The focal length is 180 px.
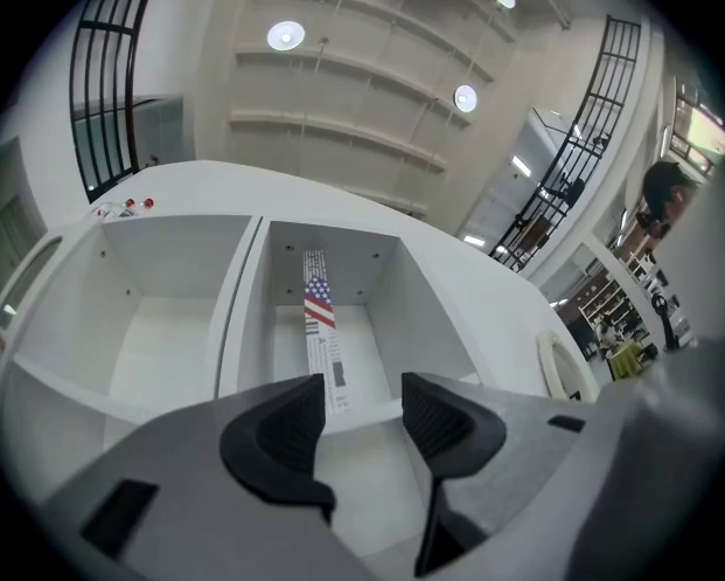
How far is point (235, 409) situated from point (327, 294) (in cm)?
19.6

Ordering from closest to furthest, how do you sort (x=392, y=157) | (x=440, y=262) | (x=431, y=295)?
1. (x=431, y=295)
2. (x=440, y=262)
3. (x=392, y=157)

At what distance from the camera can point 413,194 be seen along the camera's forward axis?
5177mm

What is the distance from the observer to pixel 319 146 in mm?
3570

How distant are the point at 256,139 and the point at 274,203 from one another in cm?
421.6

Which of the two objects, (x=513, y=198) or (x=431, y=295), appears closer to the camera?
(x=431, y=295)

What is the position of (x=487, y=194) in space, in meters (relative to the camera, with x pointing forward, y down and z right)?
(4.084, -2.771, 3.585)

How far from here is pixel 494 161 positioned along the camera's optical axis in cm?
327.0

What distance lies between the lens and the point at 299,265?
362 mm

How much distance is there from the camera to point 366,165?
4217 mm

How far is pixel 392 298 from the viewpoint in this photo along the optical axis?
0.383 metres

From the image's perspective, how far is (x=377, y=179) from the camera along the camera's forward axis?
4600 mm

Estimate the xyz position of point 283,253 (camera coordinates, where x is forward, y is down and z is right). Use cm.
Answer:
(32.6, -7.3, -15.6)

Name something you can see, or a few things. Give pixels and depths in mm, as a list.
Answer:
- book (321, 333): 205 mm

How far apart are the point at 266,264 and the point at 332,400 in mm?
231

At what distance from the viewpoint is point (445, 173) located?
15.467 ft

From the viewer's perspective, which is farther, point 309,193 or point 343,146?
point 343,146

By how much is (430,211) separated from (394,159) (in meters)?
2.223
